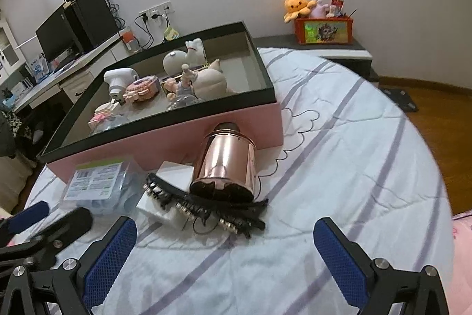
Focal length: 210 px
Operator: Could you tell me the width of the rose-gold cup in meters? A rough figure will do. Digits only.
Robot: 0.04
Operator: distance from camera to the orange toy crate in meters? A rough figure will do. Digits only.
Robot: 0.89
